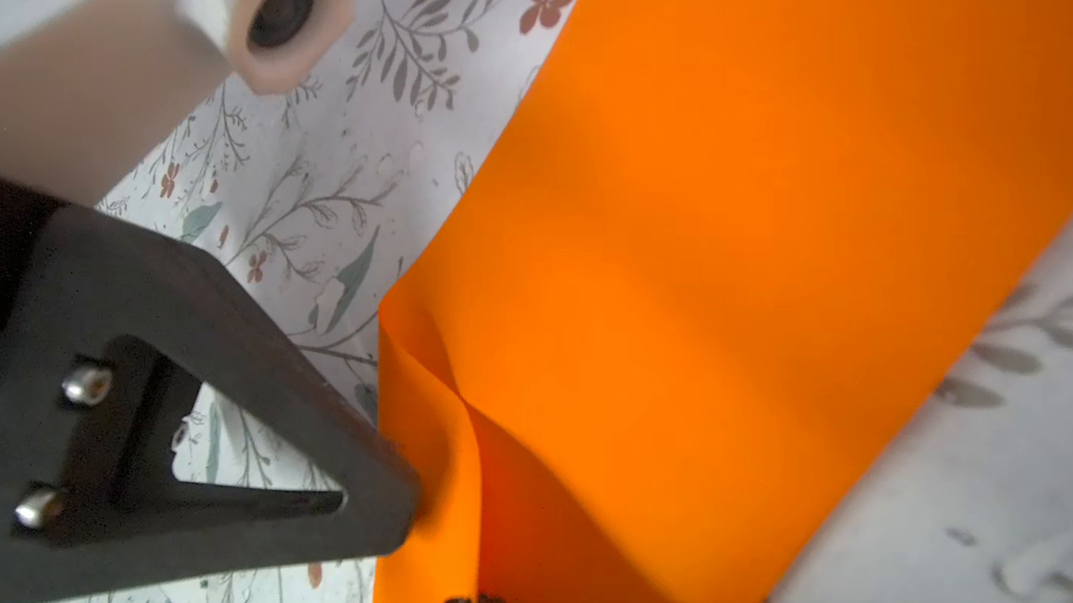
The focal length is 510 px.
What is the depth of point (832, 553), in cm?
7.2
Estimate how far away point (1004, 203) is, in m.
0.069
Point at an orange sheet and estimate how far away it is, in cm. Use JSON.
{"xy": [808, 137], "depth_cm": 8.2}
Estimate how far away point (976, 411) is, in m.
0.067
